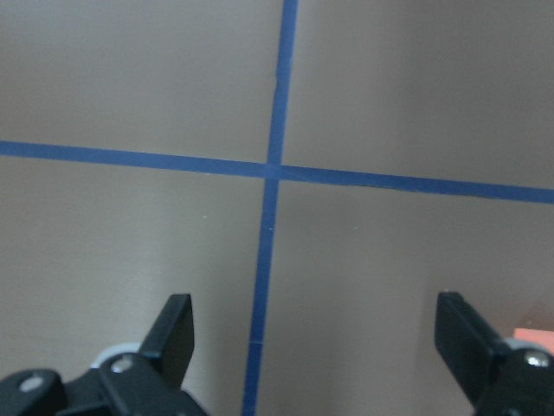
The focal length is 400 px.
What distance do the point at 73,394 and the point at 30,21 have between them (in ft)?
0.93

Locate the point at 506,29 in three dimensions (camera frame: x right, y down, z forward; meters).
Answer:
(0.158, -0.124, 0.279)

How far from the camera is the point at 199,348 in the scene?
0.27 meters

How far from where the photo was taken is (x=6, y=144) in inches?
11.02

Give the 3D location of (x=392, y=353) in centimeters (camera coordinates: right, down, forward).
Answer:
(7.5, 9.9, 27.0)

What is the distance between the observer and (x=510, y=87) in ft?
0.91

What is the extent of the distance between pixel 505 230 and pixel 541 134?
72mm

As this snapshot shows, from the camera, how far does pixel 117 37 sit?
0.913 feet

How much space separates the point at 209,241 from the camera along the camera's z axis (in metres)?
0.27

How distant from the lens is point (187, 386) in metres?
0.27

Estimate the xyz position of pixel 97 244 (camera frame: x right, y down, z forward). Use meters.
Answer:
(-0.124, 0.025, 0.271)

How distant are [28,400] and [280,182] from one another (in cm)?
20.6

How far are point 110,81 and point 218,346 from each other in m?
0.20

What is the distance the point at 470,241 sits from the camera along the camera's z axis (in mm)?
272

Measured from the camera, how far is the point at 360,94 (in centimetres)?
27.7

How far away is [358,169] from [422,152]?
0.05m

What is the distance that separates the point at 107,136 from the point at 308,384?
218 millimetres

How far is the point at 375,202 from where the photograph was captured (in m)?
0.27
